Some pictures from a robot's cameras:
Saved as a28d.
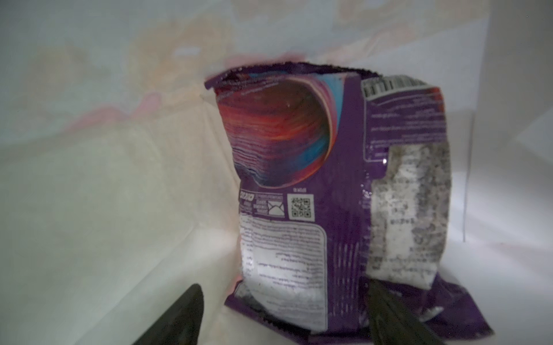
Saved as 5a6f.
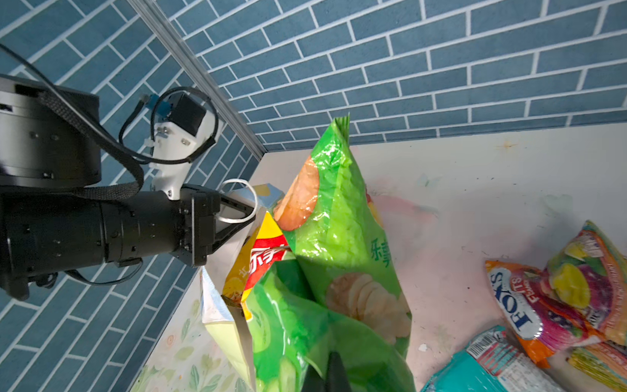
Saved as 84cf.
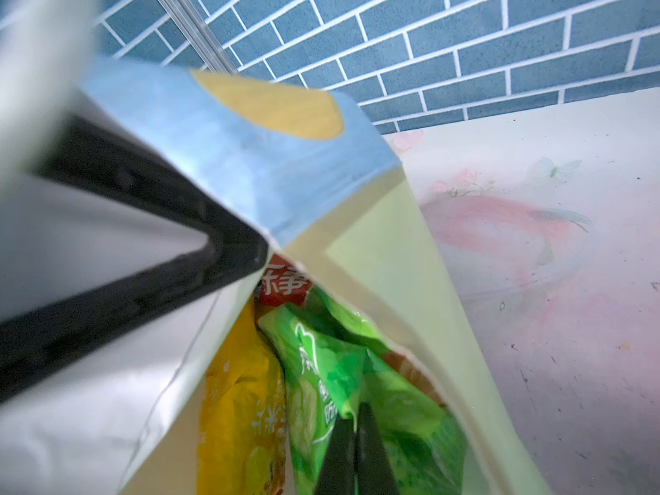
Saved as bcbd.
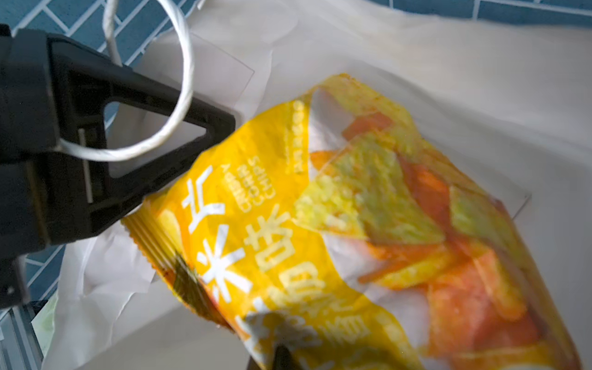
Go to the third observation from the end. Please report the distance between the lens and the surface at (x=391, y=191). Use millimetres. 537 mm.
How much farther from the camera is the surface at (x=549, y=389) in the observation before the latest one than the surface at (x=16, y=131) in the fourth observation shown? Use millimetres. 121 mm.
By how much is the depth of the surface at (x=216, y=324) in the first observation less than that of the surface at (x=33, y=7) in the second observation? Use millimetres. 361 mm.
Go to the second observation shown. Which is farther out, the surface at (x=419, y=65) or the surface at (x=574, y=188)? The surface at (x=419, y=65).
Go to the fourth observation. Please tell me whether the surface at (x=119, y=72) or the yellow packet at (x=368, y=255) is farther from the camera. The surface at (x=119, y=72).
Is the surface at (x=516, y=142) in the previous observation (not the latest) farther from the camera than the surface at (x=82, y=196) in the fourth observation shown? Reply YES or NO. YES.
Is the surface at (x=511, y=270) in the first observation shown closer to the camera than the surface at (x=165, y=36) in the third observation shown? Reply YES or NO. YES.
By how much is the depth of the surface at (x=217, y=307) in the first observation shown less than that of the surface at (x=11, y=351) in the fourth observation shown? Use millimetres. 319 mm.
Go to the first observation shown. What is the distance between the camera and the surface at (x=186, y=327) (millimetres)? 78 mm.
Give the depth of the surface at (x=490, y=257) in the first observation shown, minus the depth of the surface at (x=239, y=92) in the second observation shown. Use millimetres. -614 mm.
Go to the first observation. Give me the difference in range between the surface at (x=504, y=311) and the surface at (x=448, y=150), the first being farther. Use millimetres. 31 mm.
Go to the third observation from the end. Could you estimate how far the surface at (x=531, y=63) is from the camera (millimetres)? 417 mm.
